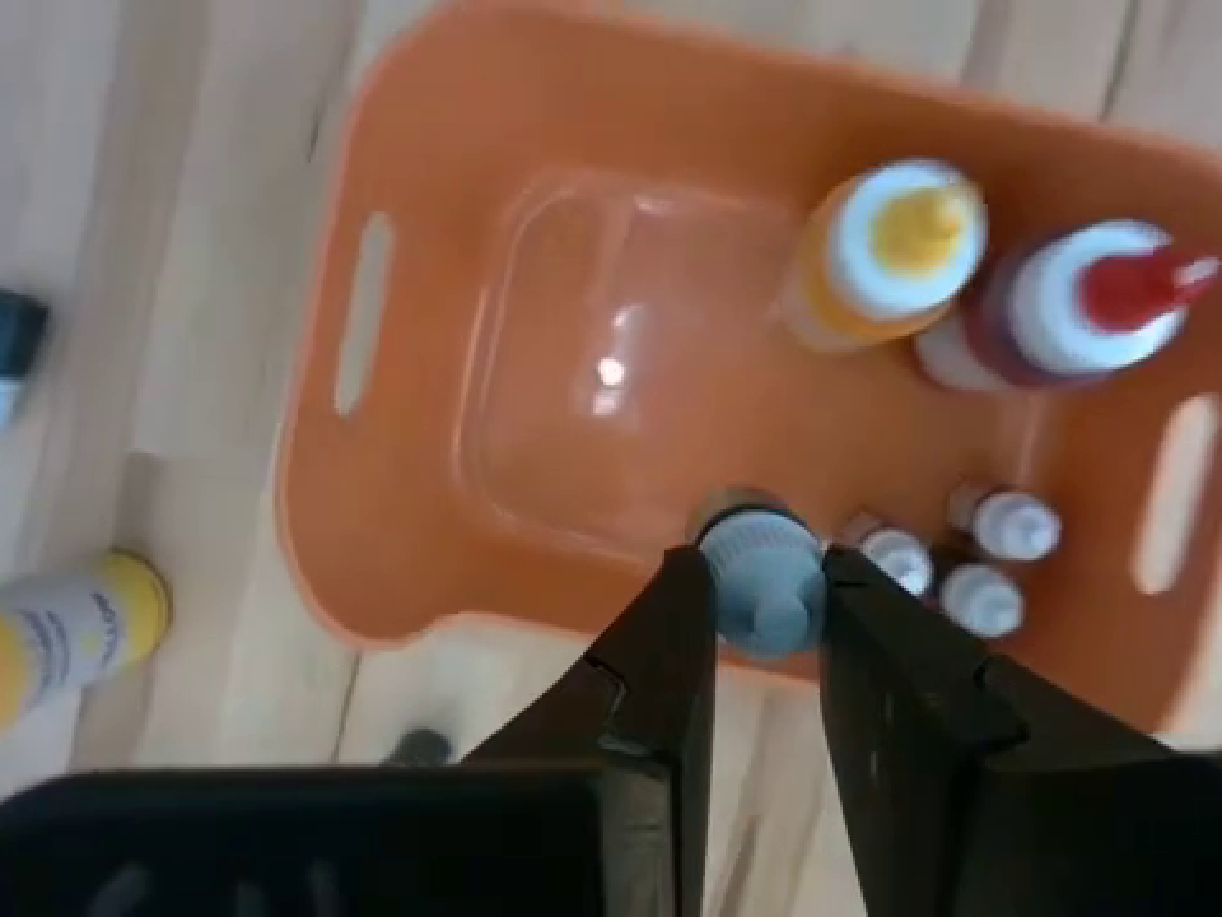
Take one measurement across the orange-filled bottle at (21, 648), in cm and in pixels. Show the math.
Physical span ≈ 3.1 cm
Opposite edges: (4, 587), (37, 705)
Apparent span = √((37 − 4)² + (705 − 587)²) = 123 px
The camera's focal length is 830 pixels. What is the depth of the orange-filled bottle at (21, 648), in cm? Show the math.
Depth = focal length × physical span ÷ apparent span = 830 × 3.1 ÷ 123 = 20.9 cm
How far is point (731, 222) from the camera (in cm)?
24.9
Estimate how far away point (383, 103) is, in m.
0.174
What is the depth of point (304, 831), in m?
0.035
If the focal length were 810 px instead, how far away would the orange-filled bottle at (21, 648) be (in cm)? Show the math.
Depth = focal length × physical span ÷ apparent span = 810 × 3.1 ÷ 123 = 20.4 cm
